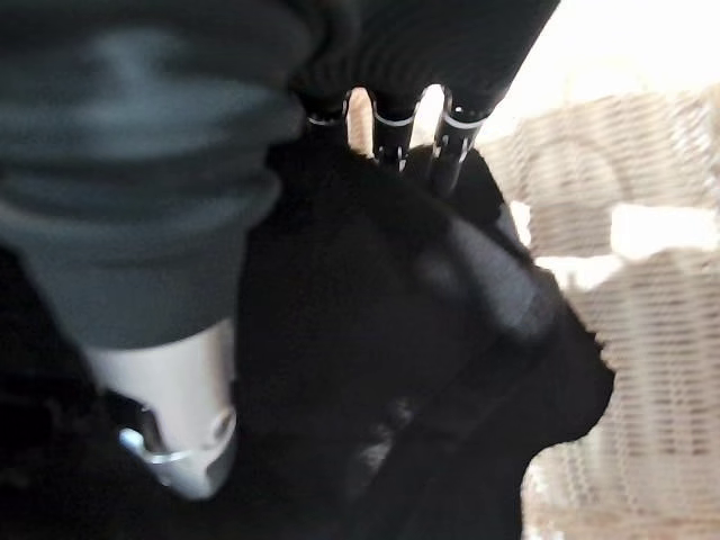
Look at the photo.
Pick the farther one: the spot at pixel column 227, row 408 or the spot at pixel column 555, row 163. Answer in a sentence. Between the spot at pixel column 227, row 408 and the spot at pixel column 555, row 163, the object deeper in the scene is the spot at pixel column 555, row 163.
Pick the farther one: the spot at pixel column 577, row 392 or the spot at pixel column 647, row 212. Answer in a sentence. Between the spot at pixel column 577, row 392 and the spot at pixel column 647, row 212, the object deeper in the scene is the spot at pixel column 647, row 212.
Pick the farther one: the spot at pixel column 708, row 111 or the spot at pixel column 179, row 299. Answer in a sentence. Between the spot at pixel column 708, row 111 and the spot at pixel column 179, row 299, the object deeper in the scene is the spot at pixel column 708, row 111.
Find the distance between the spot at pixel column 488, row 28 and the camera. Answer in a sentence. The range from the camera to the spot at pixel column 488, row 28 is 66 millimetres.
Find the real distance, not the image one, between the spot at pixel column 555, row 163 and the spot at pixel column 708, row 111. Answer in a sentence. The direct distance between the spot at pixel column 555, row 163 and the spot at pixel column 708, row 111 works out to 72 millimetres.
